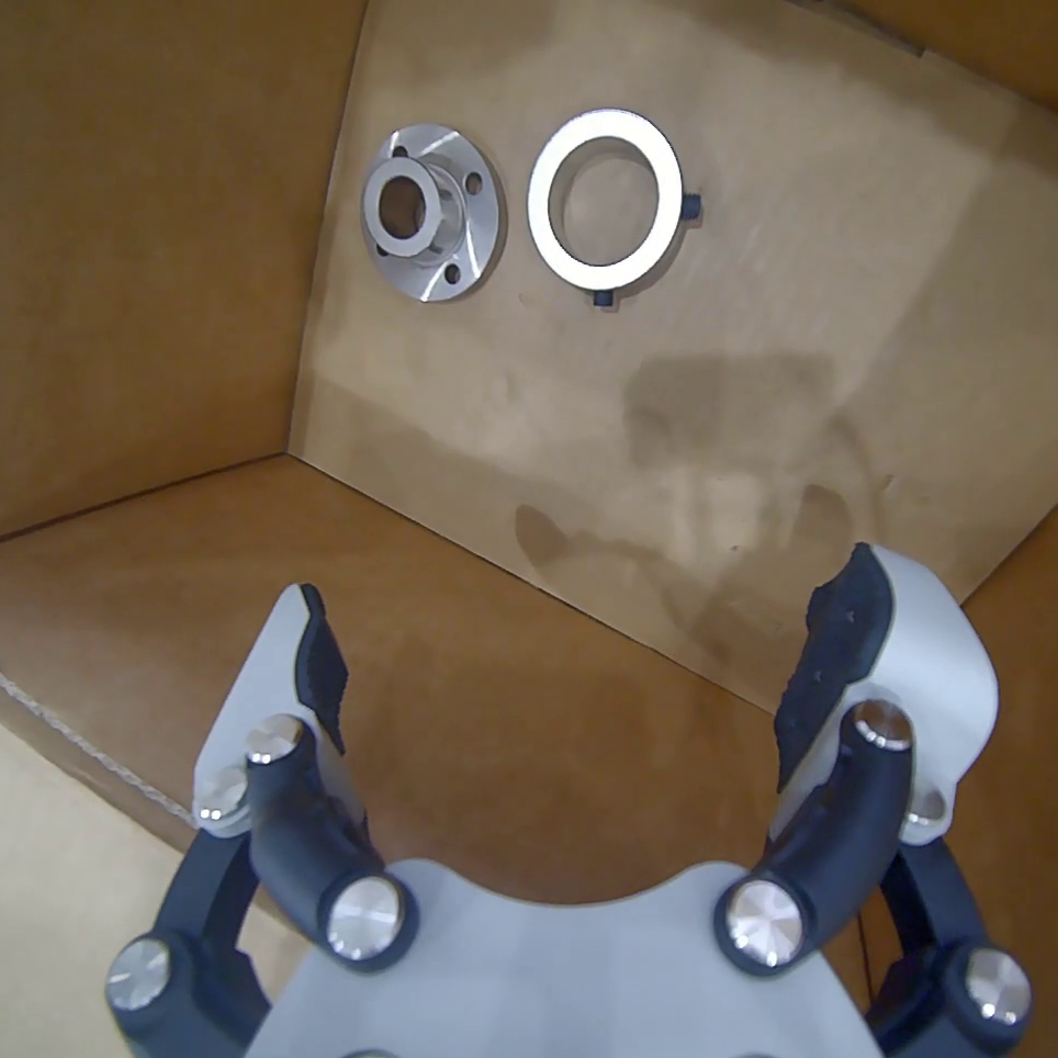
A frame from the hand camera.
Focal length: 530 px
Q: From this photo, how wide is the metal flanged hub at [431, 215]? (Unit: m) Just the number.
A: 0.05
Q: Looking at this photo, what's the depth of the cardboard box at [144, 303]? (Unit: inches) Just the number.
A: 6
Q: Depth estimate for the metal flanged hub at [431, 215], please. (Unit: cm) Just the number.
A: 17
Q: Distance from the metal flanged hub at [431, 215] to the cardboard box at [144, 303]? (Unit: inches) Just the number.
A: 4
